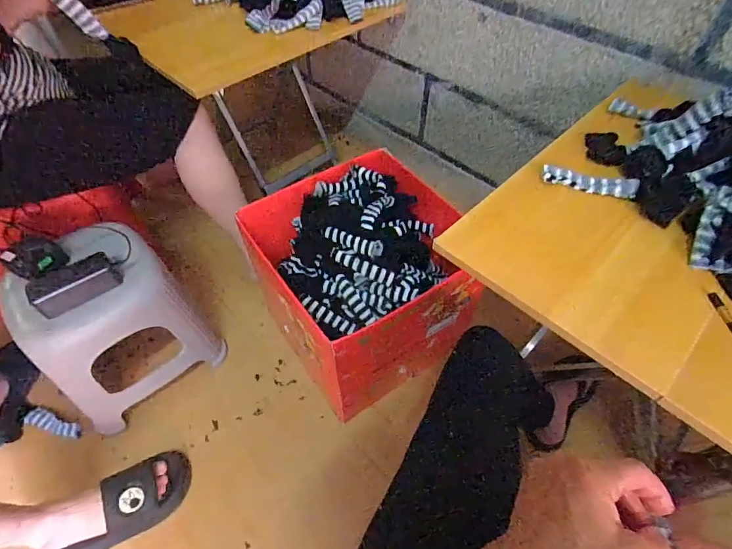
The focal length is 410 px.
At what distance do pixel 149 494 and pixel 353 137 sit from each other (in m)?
1.32

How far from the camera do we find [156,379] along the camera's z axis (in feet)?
3.12

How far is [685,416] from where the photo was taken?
1.340 ft

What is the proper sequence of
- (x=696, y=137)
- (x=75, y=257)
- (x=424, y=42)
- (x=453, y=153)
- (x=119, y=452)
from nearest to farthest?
(x=696, y=137)
(x=75, y=257)
(x=119, y=452)
(x=424, y=42)
(x=453, y=153)

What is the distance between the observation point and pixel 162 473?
2.664 feet

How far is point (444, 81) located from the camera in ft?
4.05

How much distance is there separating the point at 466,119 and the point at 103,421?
1.23m

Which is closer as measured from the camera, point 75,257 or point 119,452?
point 75,257

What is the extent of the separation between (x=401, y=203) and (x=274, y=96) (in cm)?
67.7

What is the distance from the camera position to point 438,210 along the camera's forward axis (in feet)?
2.83

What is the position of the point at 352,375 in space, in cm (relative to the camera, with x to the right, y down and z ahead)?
(-2.5, 18.6, 75.8)

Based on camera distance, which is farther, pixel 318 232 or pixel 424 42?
pixel 424 42

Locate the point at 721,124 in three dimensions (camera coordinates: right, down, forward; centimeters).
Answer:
(54.5, -23.0, 63.2)

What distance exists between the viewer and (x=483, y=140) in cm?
125.4

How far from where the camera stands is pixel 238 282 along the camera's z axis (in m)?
1.22

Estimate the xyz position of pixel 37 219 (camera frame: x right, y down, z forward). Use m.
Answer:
(-0.723, -0.121, 0.909)

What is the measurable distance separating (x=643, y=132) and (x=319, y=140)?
0.99m

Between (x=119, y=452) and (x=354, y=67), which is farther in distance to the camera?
(x=354, y=67)

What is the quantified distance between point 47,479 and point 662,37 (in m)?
1.54

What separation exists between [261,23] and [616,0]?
779mm

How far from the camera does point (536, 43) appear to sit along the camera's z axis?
38.59 inches

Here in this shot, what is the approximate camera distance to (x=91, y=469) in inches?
34.18

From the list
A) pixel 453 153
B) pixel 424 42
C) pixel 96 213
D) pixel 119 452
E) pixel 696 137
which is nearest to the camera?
pixel 696 137
